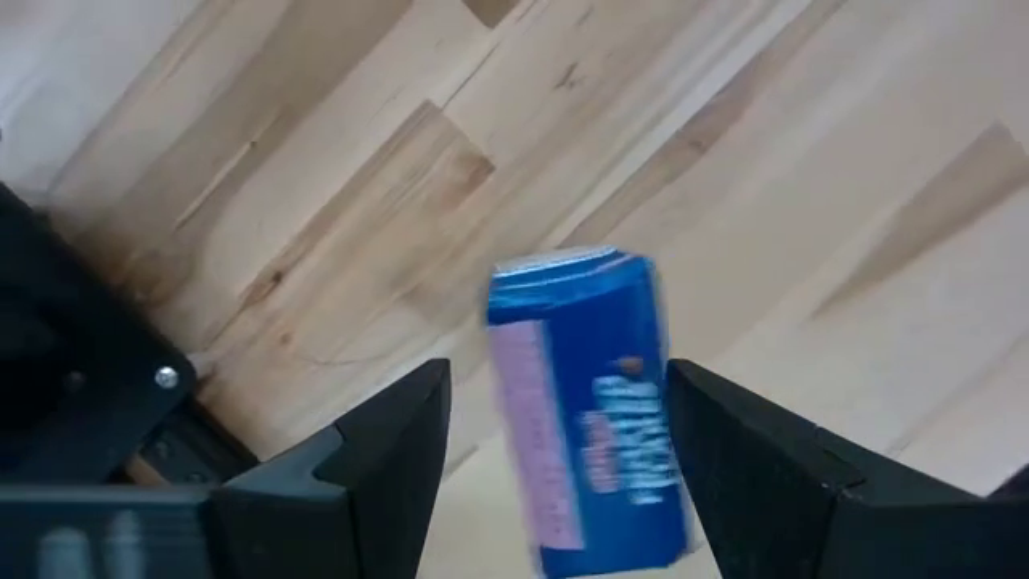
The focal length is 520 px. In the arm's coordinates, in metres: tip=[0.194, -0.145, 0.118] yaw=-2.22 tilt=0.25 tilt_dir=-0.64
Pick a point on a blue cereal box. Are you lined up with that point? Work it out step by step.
Blue cereal box: at (594, 409)
Spot straight below the gripper: (564, 377)
Gap right in the picture ≈ 0.007 m
Gap up in the picture ≈ -0.007 m
Picture right, in the arm's axes = (cos(yaw), sin(yaw)) = (cos(-2.22), sin(-2.22)) = (-0.605, -0.797)
Picture up, in the arm's axes = (-sin(yaw), cos(yaw)) = (0.797, -0.605)
Move = gap right * picture right + gap up * picture up = 0.007 * (-0.605, -0.797) + (-0.007) * (0.797, -0.605) = (-0.010, -0.001) m
Goal = tip + move = (0.194, -0.145) + (-0.010, -0.001) = (0.184, -0.146) m
Distance to move = sqrt((-0.010)^2 + (-0.001)^2) = 0.010 m
Lined up (within 0.02 m)? 0.010 < 0.02, so yes
